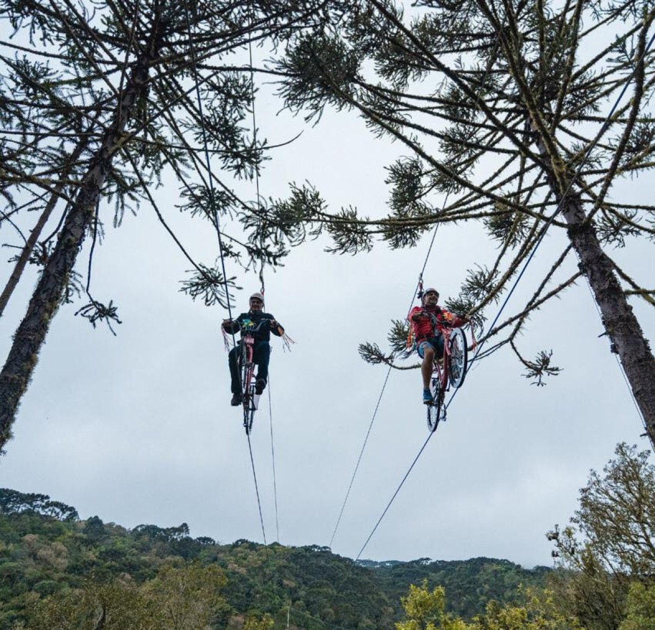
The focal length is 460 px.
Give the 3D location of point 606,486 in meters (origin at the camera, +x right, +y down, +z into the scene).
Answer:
(8.92, 5.49, 14.66)

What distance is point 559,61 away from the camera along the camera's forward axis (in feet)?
14.3

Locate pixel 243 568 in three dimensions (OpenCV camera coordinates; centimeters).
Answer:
(-1254, 3773, 6819)

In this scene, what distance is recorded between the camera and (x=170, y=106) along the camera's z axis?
470 cm

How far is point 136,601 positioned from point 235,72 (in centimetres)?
2594

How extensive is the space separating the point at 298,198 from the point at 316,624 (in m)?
60.8

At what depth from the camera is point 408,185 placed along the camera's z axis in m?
8.26

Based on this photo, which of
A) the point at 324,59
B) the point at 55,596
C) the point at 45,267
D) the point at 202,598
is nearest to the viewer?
the point at 45,267

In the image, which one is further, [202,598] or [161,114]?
[202,598]

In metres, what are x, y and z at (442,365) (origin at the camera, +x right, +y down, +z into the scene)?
(1.45, 0.64, 5.76)

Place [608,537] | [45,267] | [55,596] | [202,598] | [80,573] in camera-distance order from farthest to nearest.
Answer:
[80,573] > [55,596] > [202,598] > [608,537] > [45,267]

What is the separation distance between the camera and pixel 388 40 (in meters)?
6.27

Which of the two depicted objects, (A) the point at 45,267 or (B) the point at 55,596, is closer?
(A) the point at 45,267

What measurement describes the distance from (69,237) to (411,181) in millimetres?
5907

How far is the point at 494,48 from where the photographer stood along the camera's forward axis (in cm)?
641

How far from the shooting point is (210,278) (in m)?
6.07

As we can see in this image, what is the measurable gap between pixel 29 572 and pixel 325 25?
200 feet

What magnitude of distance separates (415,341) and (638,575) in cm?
1344

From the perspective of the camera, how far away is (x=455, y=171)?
26.4ft

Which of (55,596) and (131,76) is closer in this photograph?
(131,76)

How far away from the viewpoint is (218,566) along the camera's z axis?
27031 mm

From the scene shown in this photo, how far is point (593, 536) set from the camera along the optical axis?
14875mm

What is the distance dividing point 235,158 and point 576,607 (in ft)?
59.2
